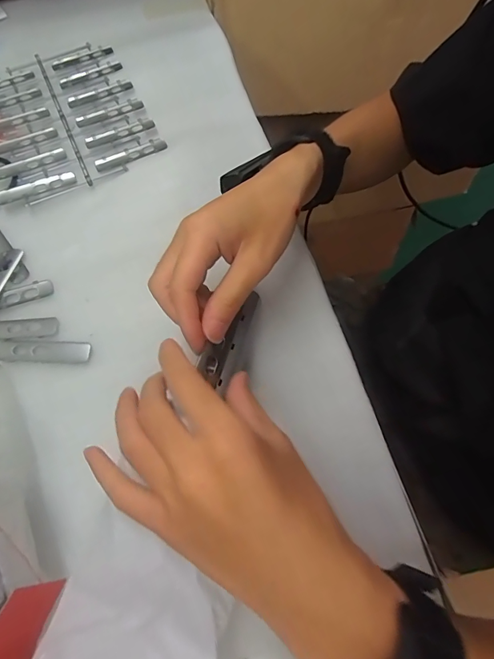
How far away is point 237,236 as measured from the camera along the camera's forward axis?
0.837ft

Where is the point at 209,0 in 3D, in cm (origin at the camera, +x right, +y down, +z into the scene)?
(-5.3, -45.7, 54.3)

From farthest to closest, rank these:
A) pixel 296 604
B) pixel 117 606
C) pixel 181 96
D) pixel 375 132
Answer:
pixel 181 96
pixel 375 132
pixel 117 606
pixel 296 604

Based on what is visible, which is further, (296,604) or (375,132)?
(375,132)

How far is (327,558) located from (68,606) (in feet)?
0.462

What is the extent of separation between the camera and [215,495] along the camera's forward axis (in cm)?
18.3

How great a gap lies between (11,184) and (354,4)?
49.5cm

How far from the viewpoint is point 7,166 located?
1.326 ft

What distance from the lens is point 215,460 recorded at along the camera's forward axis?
18.5 cm

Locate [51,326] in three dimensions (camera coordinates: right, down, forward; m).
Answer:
(-0.169, -0.003, 0.338)

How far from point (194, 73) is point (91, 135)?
0.154 metres

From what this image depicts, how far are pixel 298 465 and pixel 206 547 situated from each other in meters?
0.058

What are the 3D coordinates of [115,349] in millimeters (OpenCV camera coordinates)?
(-110, 16, 329)

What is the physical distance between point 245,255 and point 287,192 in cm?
5.1

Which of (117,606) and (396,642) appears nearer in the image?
(396,642)

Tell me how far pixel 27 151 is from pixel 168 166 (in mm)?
155

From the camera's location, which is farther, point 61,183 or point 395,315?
point 395,315

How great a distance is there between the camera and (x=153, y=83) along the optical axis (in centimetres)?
46.6

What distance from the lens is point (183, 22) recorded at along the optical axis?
524 mm

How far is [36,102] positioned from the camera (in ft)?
1.468

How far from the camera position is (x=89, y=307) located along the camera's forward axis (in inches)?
13.60

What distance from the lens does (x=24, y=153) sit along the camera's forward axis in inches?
16.32

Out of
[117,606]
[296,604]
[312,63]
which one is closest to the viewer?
[296,604]
